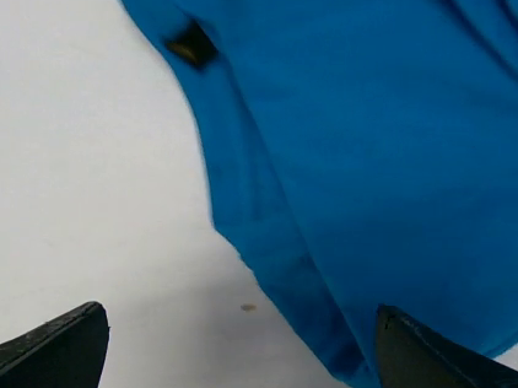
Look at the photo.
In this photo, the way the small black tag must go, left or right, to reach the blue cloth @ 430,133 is right.
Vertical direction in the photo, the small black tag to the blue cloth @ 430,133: down.
